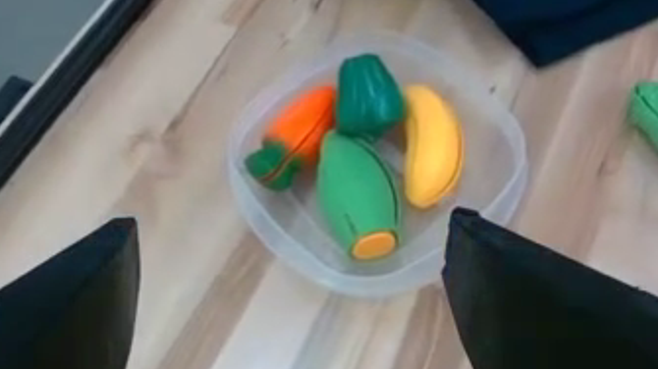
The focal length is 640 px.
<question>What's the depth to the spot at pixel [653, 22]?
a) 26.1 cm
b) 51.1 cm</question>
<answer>b) 51.1 cm</answer>
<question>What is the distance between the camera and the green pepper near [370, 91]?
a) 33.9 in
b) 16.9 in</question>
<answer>b) 16.9 in</answer>
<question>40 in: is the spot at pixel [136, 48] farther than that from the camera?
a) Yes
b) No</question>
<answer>b) No</answer>
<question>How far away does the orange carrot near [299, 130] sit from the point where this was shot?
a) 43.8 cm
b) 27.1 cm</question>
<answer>a) 43.8 cm</answer>
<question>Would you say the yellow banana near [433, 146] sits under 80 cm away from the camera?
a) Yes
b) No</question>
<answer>a) Yes</answer>
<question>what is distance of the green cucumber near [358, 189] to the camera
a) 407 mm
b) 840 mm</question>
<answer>a) 407 mm</answer>
